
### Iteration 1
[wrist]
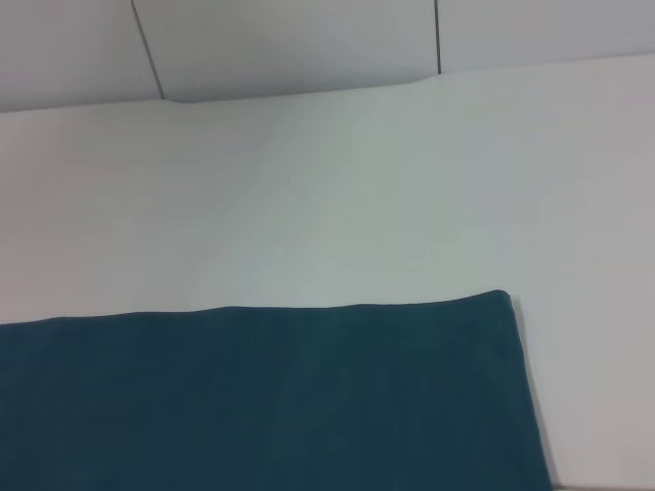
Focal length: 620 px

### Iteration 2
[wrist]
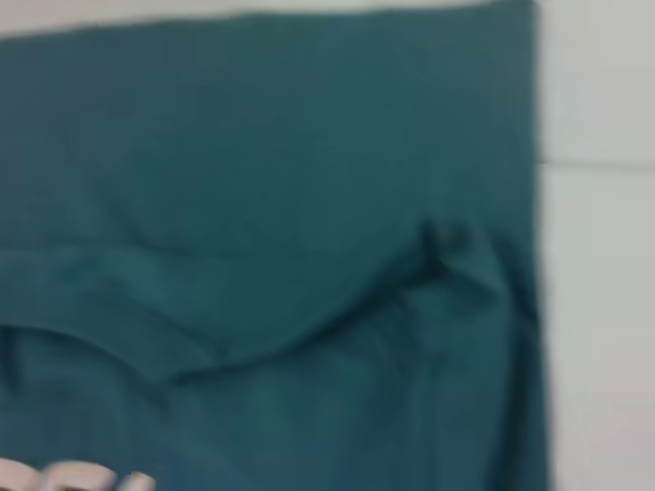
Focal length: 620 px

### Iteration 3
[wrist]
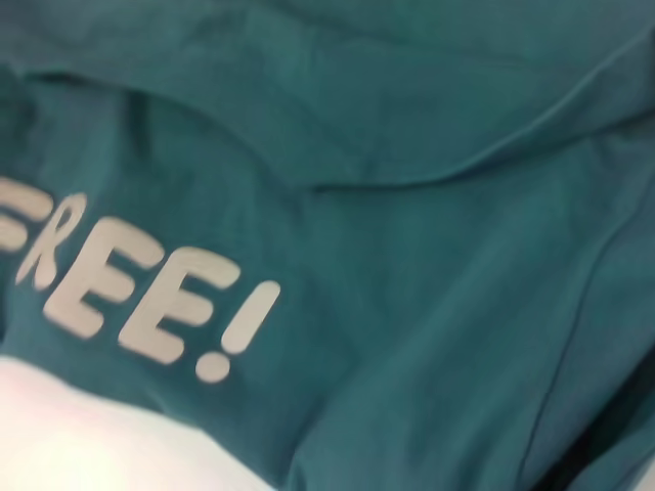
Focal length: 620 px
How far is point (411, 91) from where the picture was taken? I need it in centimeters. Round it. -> 27 cm.
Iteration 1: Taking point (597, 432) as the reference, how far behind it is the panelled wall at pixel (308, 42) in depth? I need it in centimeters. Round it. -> 46 cm.
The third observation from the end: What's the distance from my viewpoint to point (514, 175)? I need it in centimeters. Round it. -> 57 cm.
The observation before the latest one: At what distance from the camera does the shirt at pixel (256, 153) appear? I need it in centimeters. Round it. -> 40 cm.
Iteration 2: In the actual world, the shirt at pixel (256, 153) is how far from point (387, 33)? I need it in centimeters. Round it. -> 14 cm.
